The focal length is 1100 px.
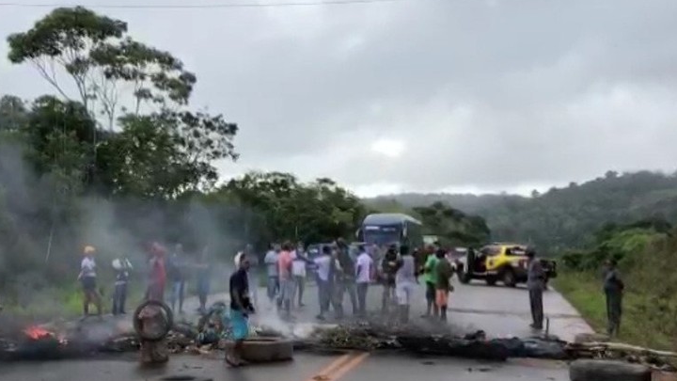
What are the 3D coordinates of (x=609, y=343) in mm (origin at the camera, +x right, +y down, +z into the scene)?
(4500, 2544, 18425)

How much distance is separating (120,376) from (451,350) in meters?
5.72

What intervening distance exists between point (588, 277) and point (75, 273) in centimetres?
2972

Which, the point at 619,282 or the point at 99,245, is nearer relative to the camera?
the point at 619,282

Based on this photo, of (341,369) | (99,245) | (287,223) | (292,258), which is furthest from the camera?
(287,223)

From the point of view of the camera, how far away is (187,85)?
4730 centimetres

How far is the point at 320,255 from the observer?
27601 mm

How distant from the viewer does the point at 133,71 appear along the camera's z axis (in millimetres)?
43261

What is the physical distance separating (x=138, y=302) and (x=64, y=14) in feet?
47.7

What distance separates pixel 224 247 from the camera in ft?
157

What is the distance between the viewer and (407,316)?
79.7 feet

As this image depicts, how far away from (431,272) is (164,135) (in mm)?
21409

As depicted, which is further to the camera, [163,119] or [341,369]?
[163,119]

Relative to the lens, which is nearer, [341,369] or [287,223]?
[341,369]

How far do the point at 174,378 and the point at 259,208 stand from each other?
5157 cm

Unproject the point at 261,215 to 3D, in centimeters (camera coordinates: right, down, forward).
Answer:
(-428, 142, 6149)

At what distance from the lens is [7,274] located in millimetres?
27696

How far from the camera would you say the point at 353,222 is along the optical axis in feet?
251

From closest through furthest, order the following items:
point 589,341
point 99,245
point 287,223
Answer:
point 589,341 < point 99,245 < point 287,223

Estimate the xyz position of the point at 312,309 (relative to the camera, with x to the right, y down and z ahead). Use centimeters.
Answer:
(-70, 318, 2961)

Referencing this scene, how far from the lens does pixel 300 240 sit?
213 feet

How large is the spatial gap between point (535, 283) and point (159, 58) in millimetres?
24931

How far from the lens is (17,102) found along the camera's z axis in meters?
41.7
